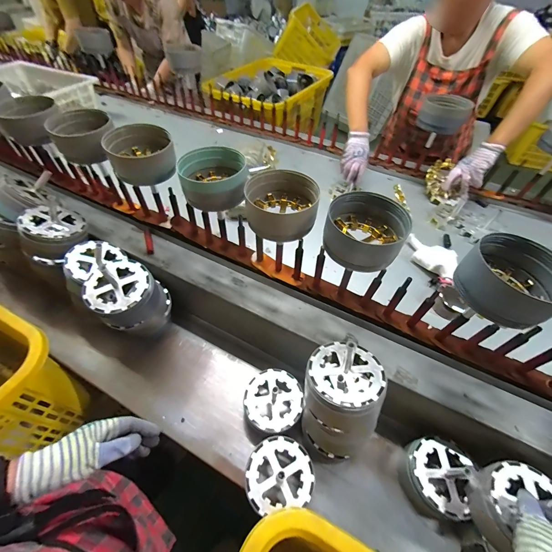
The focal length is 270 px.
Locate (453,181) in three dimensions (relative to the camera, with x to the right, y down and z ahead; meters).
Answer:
(0.559, -0.299, 0.859)

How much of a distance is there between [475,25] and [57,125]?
1.23 meters

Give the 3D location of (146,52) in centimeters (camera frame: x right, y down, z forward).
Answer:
(-79.7, -137.5, 167.5)

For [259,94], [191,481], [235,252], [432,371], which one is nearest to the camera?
[432,371]

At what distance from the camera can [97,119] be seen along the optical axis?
0.69 m

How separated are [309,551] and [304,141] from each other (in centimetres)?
130.8

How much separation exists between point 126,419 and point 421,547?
0.59m

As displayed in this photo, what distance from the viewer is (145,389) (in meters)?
0.69

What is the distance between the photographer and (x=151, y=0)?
141.9 centimetres

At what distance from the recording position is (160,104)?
1294 millimetres

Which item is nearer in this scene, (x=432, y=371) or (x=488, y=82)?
(x=432, y=371)

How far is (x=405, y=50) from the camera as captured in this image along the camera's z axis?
888 mm

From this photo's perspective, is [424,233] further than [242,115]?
No

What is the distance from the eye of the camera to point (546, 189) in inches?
33.23

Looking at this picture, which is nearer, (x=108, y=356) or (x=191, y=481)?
(x=108, y=356)

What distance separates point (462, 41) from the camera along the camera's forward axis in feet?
2.80

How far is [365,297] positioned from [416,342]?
138 millimetres

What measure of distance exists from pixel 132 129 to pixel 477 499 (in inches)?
39.40

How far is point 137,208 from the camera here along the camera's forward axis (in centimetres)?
80.6

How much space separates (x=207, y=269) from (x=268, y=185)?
10.58 inches

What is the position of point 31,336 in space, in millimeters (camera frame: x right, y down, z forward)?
(-552, 137, 616)

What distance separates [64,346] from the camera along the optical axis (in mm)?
746

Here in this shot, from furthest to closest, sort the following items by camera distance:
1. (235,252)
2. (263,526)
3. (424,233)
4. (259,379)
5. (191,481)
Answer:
(191,481), (424,233), (235,252), (259,379), (263,526)
